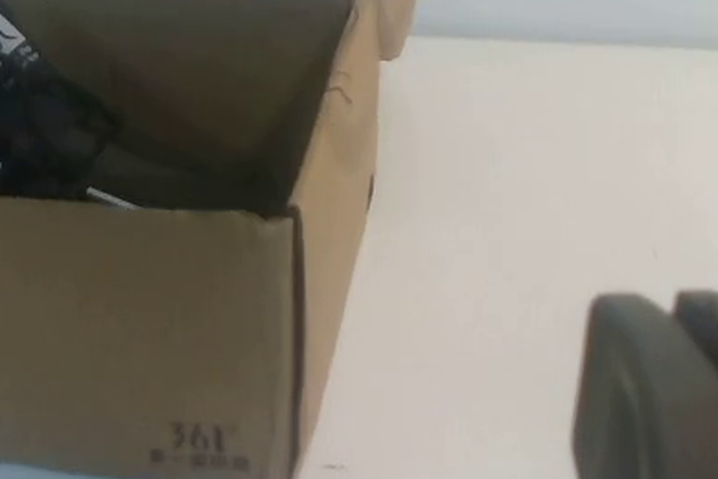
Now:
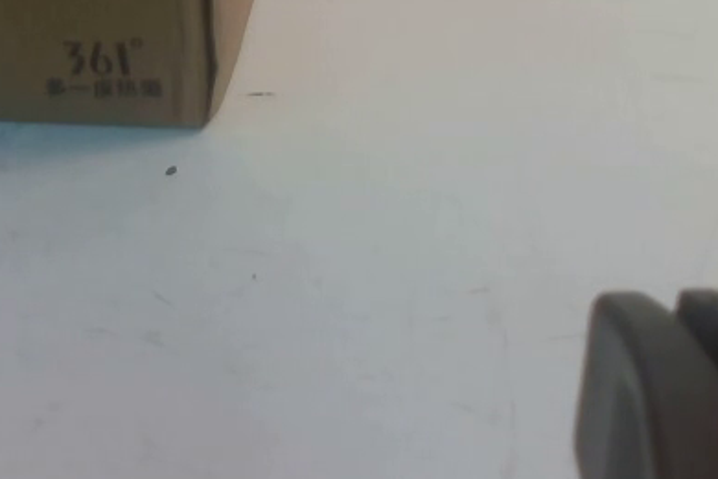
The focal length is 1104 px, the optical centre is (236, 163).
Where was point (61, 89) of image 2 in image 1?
[162, 458]
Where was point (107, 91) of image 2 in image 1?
[202, 463]
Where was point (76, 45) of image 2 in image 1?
[179, 425]
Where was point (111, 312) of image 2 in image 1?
out of view
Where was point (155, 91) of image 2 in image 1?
[244, 466]
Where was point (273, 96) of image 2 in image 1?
[345, 471]
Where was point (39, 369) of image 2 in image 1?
out of view
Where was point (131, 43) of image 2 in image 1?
[228, 427]
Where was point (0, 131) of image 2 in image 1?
out of view
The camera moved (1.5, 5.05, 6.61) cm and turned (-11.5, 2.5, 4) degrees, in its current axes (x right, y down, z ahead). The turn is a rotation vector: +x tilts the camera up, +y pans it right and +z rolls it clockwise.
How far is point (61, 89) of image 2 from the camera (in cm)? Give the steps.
Match in image 1: (162, 458)
Lens distortion: small
Corrected for the turn = (162, 458) rotated by (11.5, -2.5, -4) degrees = (129, 236)
Disparity in y = 236 - 89 = 147 px
Pixels from centre = 236 - 163 = 73 px
Depth = (focal length * move down - pixels from centre * move ahead) / disparity = (1104 * 5.05 - 73 * 6.61) / 147 = (5575.2 - 482.53) / 147 = 5092.67 / 147 = 34.6 cm
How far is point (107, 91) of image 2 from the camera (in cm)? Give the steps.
Match in image 1: (202, 463)
Lens distortion: small
Corrected for the turn = (202, 463) rotated by (11.5, -2.5, -4) degrees = (168, 238)
Disparity in y = 238 - 91 = 147 px
Pixels from centre = 238 - 163 = 75 px
Depth = (focal length * move down - pixels from centre * move ahead) / disparity = (1104 * 5.05 - 75 * 6.61) / 147 = (5575.2 - 495.75) / 147 = 5079.45 / 147 = 34.6 cm
